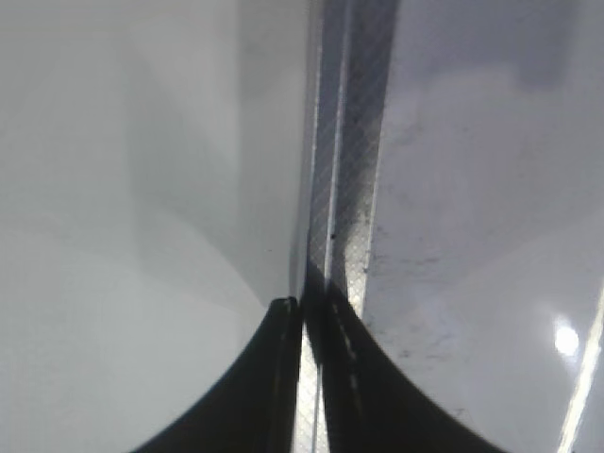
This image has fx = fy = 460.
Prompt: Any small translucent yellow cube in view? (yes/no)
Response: no

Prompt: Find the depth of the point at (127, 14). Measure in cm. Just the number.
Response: 9.7

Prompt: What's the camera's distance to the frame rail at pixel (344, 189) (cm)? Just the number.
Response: 11.0

